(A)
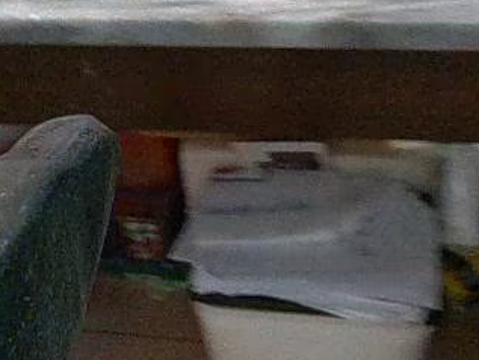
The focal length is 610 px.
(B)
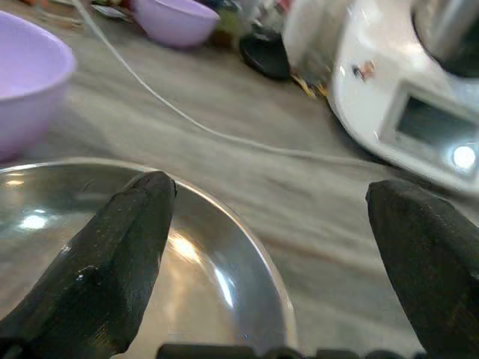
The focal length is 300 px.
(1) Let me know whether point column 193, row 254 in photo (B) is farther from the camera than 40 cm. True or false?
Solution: False
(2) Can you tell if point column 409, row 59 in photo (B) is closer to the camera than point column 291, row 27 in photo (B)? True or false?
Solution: True
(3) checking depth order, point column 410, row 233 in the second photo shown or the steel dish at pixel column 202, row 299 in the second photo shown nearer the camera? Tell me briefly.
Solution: Point column 410, row 233 in the second photo shown is nearer.
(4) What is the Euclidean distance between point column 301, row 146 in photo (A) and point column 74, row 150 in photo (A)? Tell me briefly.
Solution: Looks like 79.7 cm.
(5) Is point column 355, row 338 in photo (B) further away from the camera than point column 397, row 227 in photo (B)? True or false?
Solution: True
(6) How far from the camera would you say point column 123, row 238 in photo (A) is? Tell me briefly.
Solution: Maybe 112.9 cm.
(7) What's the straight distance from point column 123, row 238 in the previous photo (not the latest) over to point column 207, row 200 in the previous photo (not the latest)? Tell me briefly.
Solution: About 30.3 cm.
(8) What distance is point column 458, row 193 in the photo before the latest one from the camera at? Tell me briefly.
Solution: I'd estimate 85.9 cm.
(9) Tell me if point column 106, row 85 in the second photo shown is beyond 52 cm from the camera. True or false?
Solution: False
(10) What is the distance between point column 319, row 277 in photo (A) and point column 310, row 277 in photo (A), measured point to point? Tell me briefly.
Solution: Best guess: 1.1 cm.
